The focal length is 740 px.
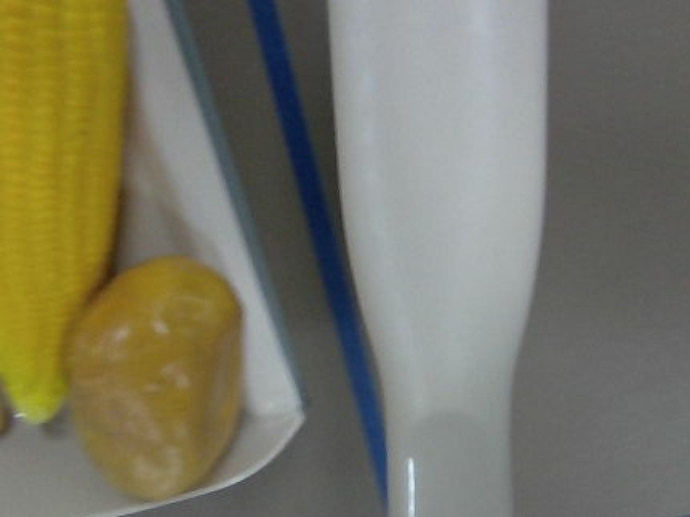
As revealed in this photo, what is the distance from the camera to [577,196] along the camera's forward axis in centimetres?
31.0

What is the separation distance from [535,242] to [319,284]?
206mm

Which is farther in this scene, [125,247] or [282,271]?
[282,271]

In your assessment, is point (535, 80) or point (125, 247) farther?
point (125, 247)

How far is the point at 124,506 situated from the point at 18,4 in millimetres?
175

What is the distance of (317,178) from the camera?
315 millimetres

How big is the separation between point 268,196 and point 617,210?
0.487 feet

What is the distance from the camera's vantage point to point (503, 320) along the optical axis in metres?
0.127

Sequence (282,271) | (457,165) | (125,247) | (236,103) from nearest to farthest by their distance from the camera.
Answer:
1. (457,165)
2. (125,247)
3. (236,103)
4. (282,271)

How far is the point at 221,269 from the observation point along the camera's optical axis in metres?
0.267

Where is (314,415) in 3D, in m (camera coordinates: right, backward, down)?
(-0.015, -0.354, 0.076)

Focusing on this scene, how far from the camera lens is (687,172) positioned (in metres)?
0.304

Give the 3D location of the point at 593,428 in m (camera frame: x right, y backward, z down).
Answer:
(0.119, -0.346, 0.081)

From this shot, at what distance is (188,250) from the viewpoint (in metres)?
0.269

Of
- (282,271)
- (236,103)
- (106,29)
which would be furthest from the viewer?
(282,271)

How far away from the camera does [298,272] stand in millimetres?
330

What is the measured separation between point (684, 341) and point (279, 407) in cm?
18.6

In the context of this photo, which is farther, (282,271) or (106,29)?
(282,271)

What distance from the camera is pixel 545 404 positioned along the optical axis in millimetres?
343

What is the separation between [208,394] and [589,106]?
0.612 feet

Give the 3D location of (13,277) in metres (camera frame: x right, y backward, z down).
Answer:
(-0.112, -0.257, 0.007)

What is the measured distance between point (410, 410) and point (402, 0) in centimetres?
6.9

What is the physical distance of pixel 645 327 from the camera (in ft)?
1.073
